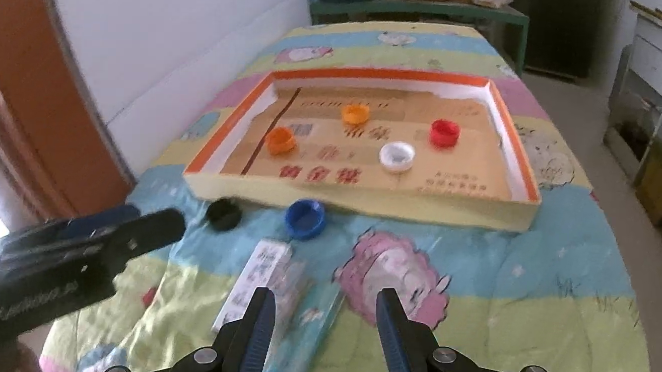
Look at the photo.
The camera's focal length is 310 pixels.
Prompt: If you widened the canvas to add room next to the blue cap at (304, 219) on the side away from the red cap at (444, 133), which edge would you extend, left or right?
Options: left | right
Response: left

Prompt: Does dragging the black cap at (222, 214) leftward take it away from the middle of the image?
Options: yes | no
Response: yes

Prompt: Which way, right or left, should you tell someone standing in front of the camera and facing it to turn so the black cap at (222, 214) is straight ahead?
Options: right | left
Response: right

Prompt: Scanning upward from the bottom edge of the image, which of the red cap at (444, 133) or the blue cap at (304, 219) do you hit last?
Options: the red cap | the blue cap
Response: the red cap

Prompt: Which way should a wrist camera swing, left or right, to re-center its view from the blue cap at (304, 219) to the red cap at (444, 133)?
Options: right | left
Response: right

